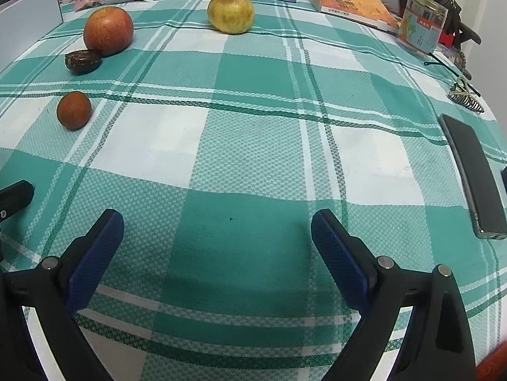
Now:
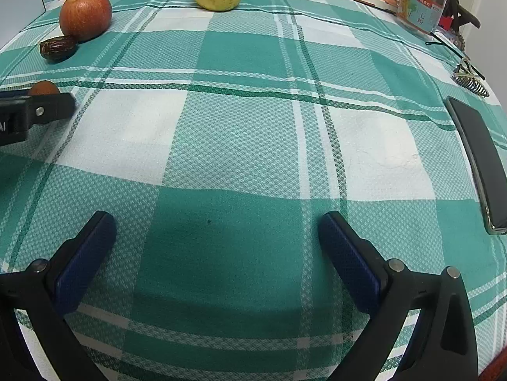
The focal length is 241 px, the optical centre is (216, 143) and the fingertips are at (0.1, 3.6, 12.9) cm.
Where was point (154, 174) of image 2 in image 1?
[182, 178]
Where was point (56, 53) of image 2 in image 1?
[82, 65]
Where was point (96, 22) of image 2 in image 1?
[120, 39]
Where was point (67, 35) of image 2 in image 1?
[92, 49]
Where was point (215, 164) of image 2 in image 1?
[235, 172]
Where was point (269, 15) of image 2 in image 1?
[278, 39]
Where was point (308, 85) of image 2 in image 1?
[313, 106]
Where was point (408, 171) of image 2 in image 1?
[400, 180]
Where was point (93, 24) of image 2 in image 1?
[117, 41]
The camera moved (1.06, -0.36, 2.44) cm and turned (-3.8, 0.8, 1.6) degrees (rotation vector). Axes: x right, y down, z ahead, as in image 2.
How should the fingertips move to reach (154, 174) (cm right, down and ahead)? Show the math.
Match in image 1: (182, 178)
Lens distortion: small
Corrected for the turn = (182, 178) rotated by (3.8, -0.8, -1.6) degrees = (180, 163)
Disparity in x = 180 − 154 = 26 px
Pixels from centre = 180 − 216 = -36 px
Depth = (focal length × move right − pixels from centre × move ahead) / disparity = (241 × 1.06 − (-36) × 2.44) / 26 = (255.46 − (-87.84)) / 26 = 343.3 / 26 = 13.2 cm
Right of the camera = (x − centre x) × depth / focal length = (154 − 216) × 13.2 / 241 = -3.4 cm
Down from the camera = (y − centre y) × depth / focal length = (174 − 143) × 13.2 / 241 = 1.7 cm
From the fingertips = (right, down, depth) − fingertips = (-3.4, 1.7, 13.2) − (0.1, 3.6, 12.9) = (-3.5, -1.9, 0.3) cm
Between the fingers? maybe
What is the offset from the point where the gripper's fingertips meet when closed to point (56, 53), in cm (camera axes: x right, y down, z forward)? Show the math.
Match in image 1: (82, 65)
Lens distortion: too large to triangulate
Estimated depth ≈ 19.8 cm
Right of the camera ≈ -16.7 cm
Down from the camera ≈ -9.4 cm
From the fingertips = (right, down, depth) − fingertips = (-16.7, -9.4, 19.8) − (0.1, 3.6, 12.9) = (-16.8, -13.0, 6.9) cm
Between the fingers? no
